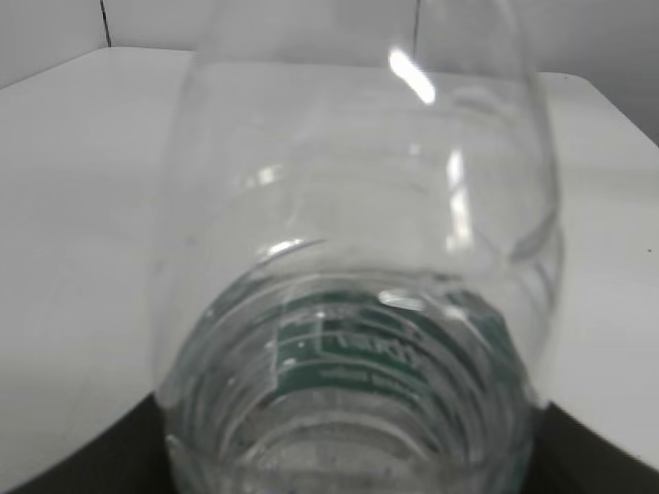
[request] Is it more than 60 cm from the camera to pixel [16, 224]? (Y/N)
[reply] N
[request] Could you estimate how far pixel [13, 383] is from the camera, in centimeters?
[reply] Depth: 20.1 cm.
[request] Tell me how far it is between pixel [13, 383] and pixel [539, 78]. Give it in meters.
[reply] approx 0.596 m
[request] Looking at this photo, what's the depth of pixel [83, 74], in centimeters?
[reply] The depth is 57.4 cm.
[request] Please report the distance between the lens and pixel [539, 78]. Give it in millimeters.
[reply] Roughly 602 mm.
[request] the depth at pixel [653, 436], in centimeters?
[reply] Roughly 18.8 cm from the viewpoint.
